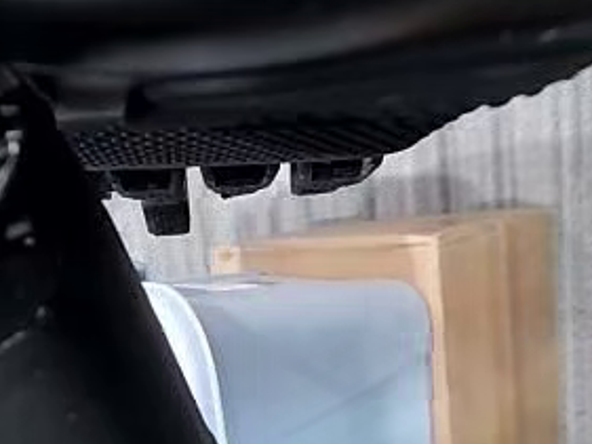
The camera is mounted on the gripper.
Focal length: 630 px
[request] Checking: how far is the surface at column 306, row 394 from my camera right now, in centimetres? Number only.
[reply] 52.5
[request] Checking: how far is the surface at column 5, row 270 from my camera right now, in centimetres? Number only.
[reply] 5.7
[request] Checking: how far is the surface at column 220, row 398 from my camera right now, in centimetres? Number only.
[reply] 44.7
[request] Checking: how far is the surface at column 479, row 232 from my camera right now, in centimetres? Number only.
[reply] 66.8
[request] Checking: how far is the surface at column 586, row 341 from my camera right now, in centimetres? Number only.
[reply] 69.7
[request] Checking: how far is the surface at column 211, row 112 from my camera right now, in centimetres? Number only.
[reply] 7.4
